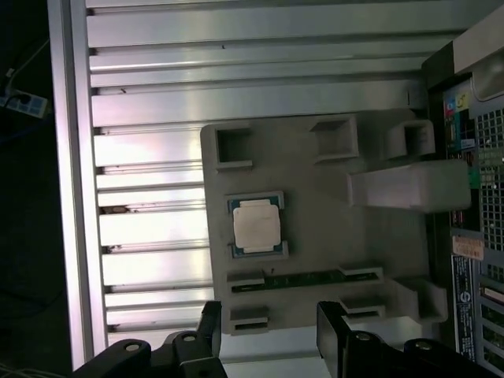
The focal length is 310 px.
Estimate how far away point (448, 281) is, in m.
0.30
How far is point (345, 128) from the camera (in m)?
0.28
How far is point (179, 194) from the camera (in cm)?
31.2
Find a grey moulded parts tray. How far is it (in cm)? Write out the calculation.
Location: (293, 247)
Endpoints: (209, 231), (421, 214)
Span in the image = √((421 − 209)² + (231 − 214)²) = 213 px
Actual span ≈ 21.3 cm
Depth = focal length × actual span ÷ span in the image = 310 × 21.3 ÷ 213 = 31.0 cm
